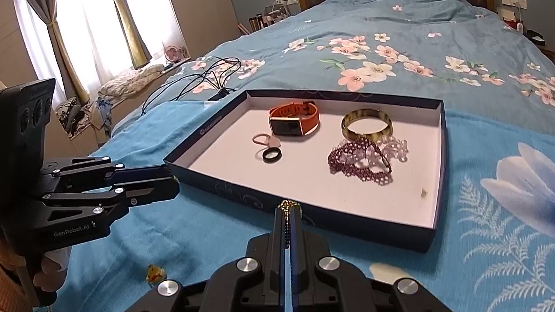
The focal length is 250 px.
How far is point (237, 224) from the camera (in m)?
0.228
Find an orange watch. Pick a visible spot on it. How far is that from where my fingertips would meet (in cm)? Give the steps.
Where the fingertips would meet: at (286, 223), depth ≈ 12.9 cm
Orange watch: at (293, 118), depth ≈ 30.3 cm
Ahead = object depth - fingertip depth = 30.3 - 12.9 = 17.4 cm
Right of the fingertips ≈ 1.0 cm
Down from the fingertips ≈ -7.9 cm
Total distance = sqrt(ahead^2 + right^2 + down^2) = sqrt(17.4^2 + 1.0^2 + (-7.9)^2) = 19.1 cm
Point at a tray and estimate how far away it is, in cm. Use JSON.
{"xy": [220, 160], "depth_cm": 31.5}
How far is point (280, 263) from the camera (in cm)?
8.3
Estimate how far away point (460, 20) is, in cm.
103.7
